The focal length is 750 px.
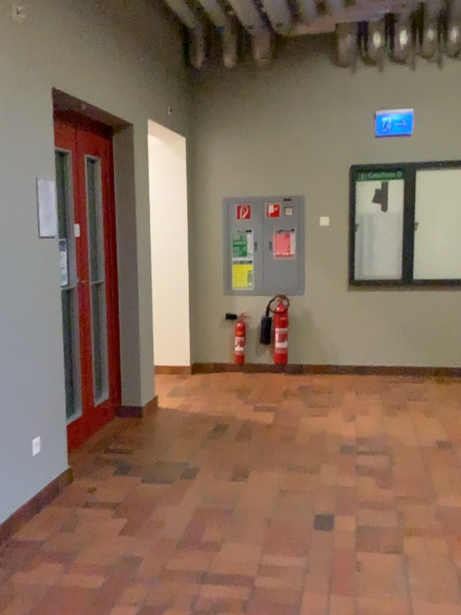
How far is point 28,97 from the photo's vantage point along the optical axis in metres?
3.70

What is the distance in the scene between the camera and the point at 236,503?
3903 mm

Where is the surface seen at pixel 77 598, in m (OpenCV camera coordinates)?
(-0.59, 1.13, 2.87)

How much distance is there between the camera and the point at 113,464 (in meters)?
4.59

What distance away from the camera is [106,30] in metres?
4.81

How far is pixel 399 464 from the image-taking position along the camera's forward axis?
451cm

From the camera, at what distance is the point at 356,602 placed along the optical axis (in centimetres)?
285

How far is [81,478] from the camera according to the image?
430cm

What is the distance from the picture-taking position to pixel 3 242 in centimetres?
344

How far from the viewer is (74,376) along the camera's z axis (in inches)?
179
